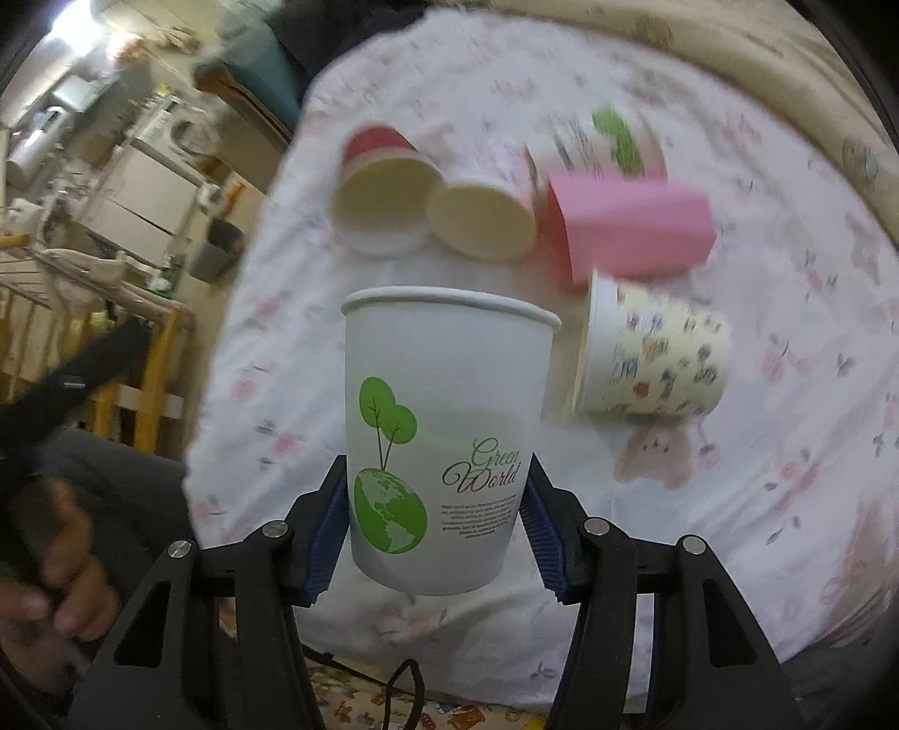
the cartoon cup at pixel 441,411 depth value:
7 cm
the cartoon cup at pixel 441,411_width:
5 cm
